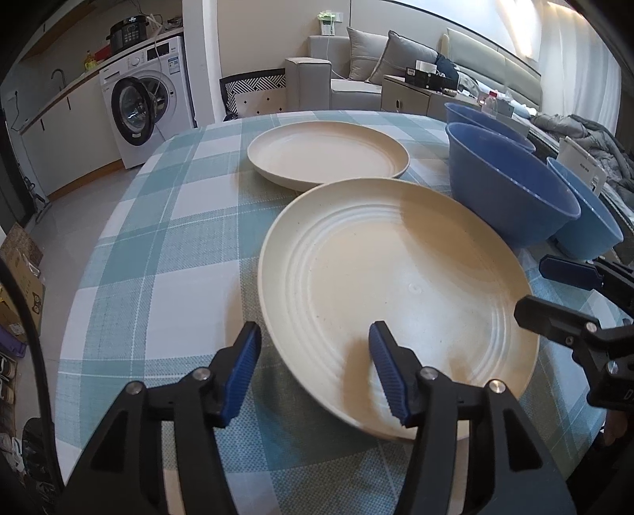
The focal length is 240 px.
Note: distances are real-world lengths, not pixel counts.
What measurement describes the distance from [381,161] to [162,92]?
5.078 feet

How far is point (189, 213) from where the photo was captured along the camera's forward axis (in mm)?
228

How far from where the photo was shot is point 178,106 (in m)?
1.117

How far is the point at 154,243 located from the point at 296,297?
16.1cm

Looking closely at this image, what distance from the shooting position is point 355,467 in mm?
95

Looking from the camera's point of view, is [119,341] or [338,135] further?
[338,135]

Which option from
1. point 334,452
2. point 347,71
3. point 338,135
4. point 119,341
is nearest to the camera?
point 334,452

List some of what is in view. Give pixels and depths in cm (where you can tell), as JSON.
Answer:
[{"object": "checked tabletop", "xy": [167, 222], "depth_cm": 21.9}, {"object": "washing machine", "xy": [143, 115]}, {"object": "large cream plate", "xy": [396, 301], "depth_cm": 15.5}]

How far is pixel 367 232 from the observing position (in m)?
0.190

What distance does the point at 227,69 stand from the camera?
1.402 metres

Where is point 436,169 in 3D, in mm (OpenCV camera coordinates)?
(176, -135, 301)

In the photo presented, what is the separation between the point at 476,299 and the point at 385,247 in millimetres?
84

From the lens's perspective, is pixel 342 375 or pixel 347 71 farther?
pixel 347 71

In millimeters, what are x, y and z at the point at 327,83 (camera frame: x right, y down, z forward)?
(69, -986, 1065)

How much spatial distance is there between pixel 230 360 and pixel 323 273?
90mm

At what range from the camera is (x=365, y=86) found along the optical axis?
1.241m

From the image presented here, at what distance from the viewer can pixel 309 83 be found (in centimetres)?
105.3

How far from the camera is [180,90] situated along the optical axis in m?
1.039
